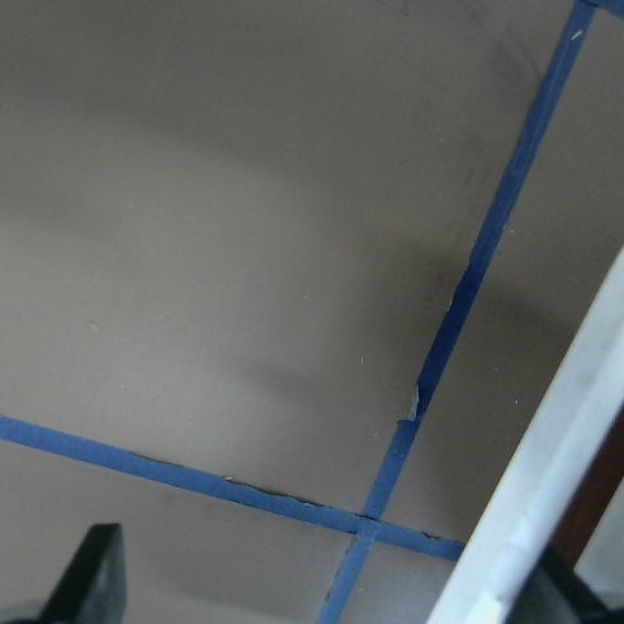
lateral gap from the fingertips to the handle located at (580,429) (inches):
right: 2
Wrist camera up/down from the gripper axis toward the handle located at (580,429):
up
